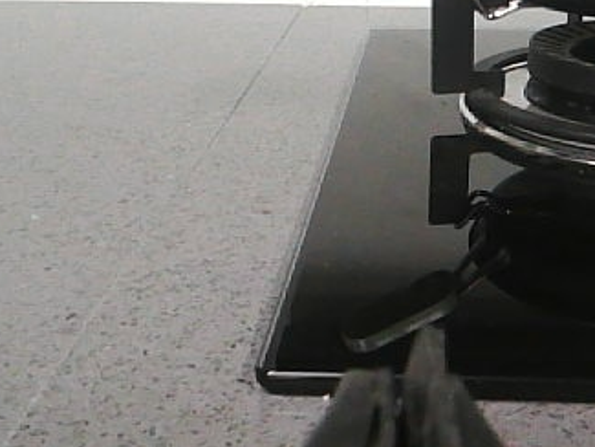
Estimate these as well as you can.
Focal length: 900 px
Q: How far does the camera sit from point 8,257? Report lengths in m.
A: 0.341 meters
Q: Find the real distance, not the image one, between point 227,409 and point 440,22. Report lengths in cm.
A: 23.6 centimeters
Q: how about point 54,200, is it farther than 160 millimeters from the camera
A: yes
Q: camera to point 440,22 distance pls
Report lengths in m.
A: 0.415 meters
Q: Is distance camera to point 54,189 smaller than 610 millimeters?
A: yes
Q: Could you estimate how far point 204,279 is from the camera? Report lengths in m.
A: 0.316 meters
